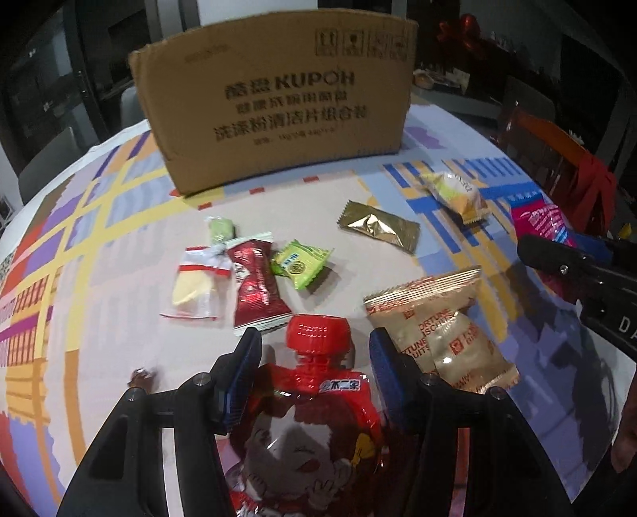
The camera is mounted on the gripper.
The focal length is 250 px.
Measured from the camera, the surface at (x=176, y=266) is 16.5 centimeters away.
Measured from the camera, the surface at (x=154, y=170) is 25.0 centimeters away.
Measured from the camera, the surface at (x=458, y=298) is 10.5 centimeters away.
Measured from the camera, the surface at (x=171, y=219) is 19.4 centimeters away.
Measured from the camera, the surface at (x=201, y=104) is 13.4 centimeters away.
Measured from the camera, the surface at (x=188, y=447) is 4.3 centimeters away.
